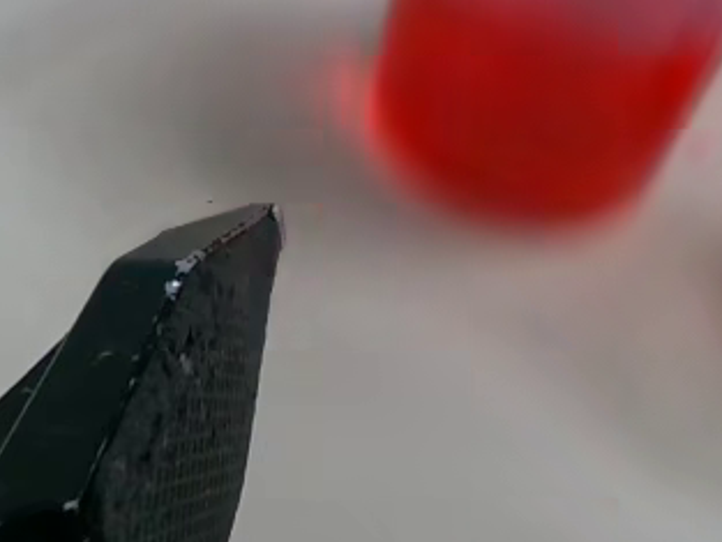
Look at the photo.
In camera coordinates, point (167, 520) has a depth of 7.1 cm.
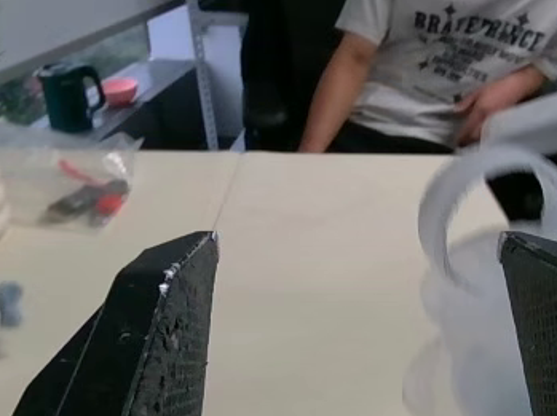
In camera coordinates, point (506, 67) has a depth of 116.1 cm.
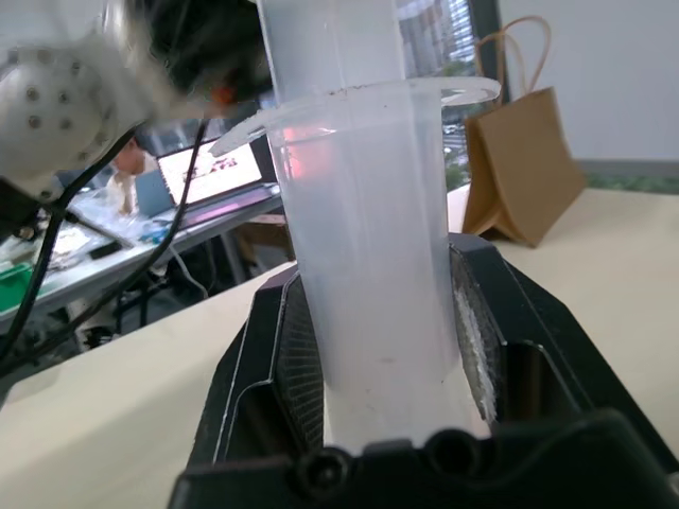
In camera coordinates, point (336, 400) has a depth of 9.4 cm.
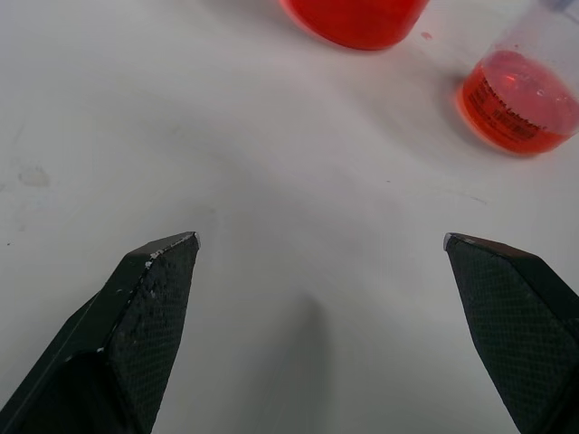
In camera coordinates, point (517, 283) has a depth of 7.0 cm.
